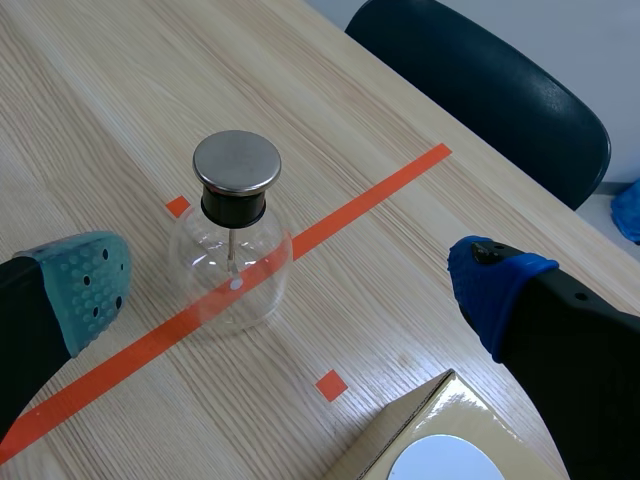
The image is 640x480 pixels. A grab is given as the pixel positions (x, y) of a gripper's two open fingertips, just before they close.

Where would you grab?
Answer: [[171, 171], [298, 219]]

